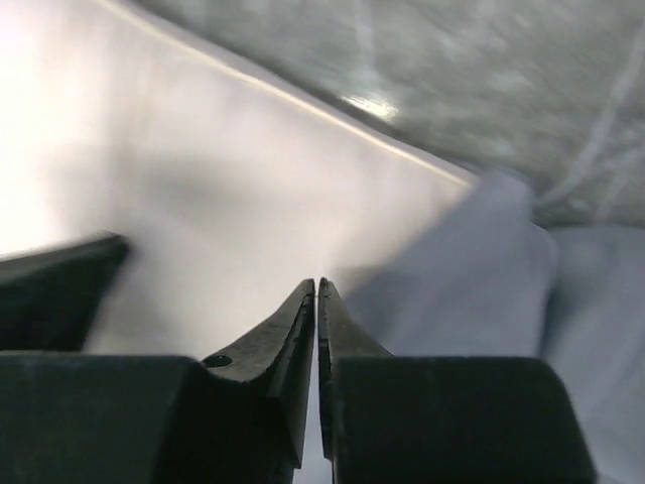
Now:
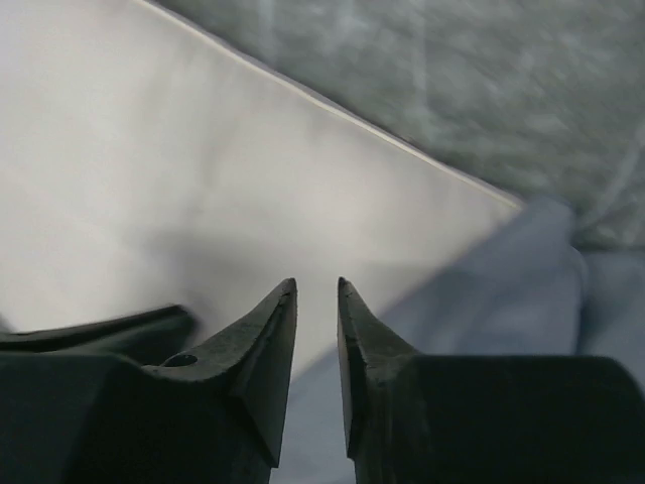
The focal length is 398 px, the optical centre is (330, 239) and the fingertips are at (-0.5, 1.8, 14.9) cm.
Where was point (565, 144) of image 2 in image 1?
[532, 105]
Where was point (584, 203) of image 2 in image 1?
[553, 173]
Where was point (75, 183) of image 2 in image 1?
out of view
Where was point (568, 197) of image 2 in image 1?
[532, 168]
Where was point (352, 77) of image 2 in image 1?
[288, 38]
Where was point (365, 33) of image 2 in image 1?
out of view
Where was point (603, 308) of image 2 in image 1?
[573, 292]
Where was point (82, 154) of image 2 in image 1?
out of view
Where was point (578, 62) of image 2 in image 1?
[545, 6]
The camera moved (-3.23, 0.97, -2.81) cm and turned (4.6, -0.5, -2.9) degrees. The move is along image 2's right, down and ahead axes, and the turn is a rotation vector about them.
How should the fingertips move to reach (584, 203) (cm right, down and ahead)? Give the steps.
Same point in image 1: (553, 173)
Lens distortion: small
Corrected for the turn = (553, 173) rotated by (-4.6, 0.5, 2.9) degrees = (558, 217)
Disparity in x = 558 - 584 = -26 px
Pixels from centre = 558 - 330 = 228 px
Depth = (focal length * move right - pixels from centre * move ahead) / disparity = (398 * (-3.23) - 228 * (-2.81)) / (-26) = (-1285.54 - (-640.68)) / (-26) = -644.86 / (-26) = 24.8 cm
Right of the camera = (x - centre x) * depth / focal length = (584 - 330) * 24.8 / 398 = 15.8 cm
Down from the camera = (y - centre y) * depth / focal length = (203 - 239) * 24.8 / 398 = -2.2 cm
From the fingertips = (right, down, depth) - fingertips = (15.8, -2.2, 24.8) - (-0.5, 1.8, 14.9) = (16.3, -4.0, 9.9) cm
Between the fingers? no
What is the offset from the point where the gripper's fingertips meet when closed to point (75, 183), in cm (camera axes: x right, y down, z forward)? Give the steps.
Same point in image 1: out of view, so can't triangulate
Estimated depth: about 26.8 cm
Right of the camera: about -17.5 cm
Down from the camera: about -3.9 cm
From the fingertips = (right, down, depth) - fingertips = (-17.5, -3.9, 26.8) - (-0.5, 1.8, 14.9) = (-17.0, -5.7, 11.9) cm
Between the fingers? no
